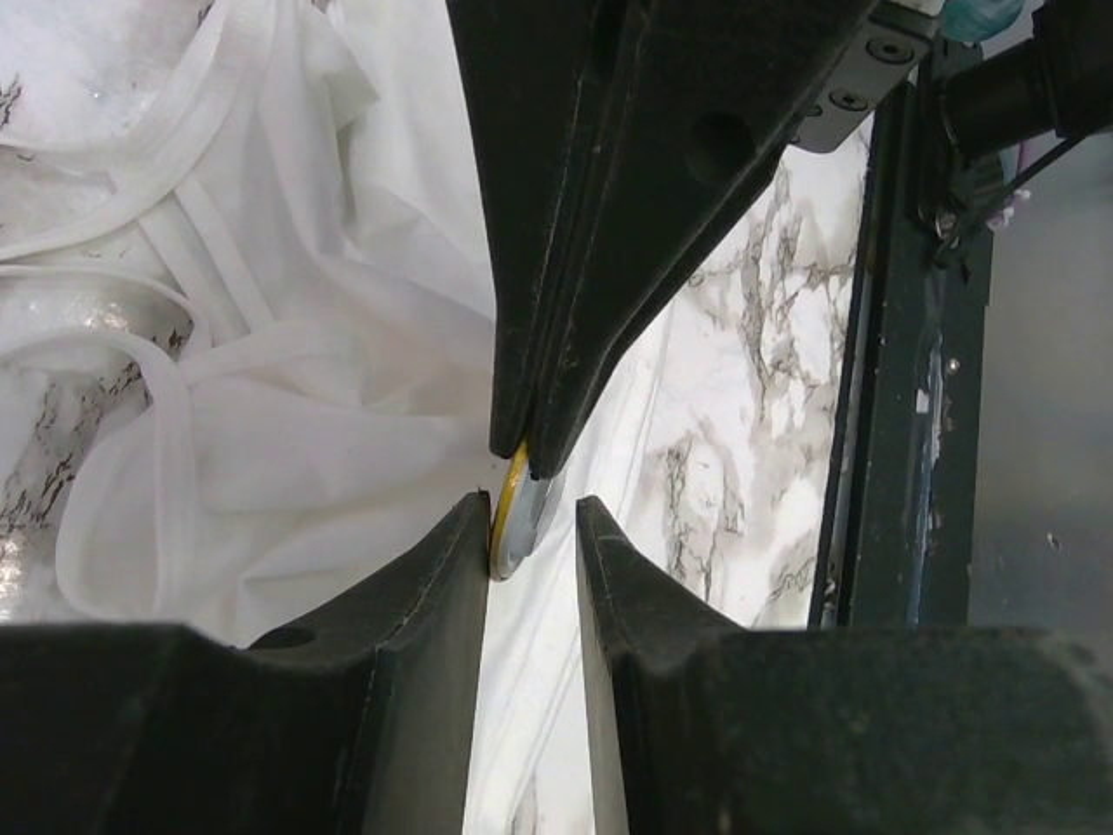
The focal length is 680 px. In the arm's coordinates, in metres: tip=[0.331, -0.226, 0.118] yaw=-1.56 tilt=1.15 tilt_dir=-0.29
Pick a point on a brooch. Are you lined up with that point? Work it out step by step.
Brooch: pixel (515, 514)
Where the gripper would land if it went straight down: (532, 511)
Offset right in the picture ≈ -0.010 m
Offset up in the picture ≈ -0.002 m
Picture right, in the arm's axes = (cos(yaw), sin(yaw)) = (cos(-1.56), sin(-1.56)) = (0.011, -1.000)
Picture up, in the arm's axes = (-sin(yaw), cos(yaw)) = (1.000, 0.011)
Move = offset right * picture right + offset up * picture up = -0.010 * (0.011, -1.000) + (-0.002) * (1.000, 0.011) = (-0.002, 0.010) m
New position = tip + move = (0.331, -0.226) + (-0.002, 0.010) = (0.329, -0.216) m
Length of the move = sqrt((-0.002)^2 + 0.010^2) = 0.010 m
Lined up (within 0.02 m)? 0.010 < 0.02, so yes
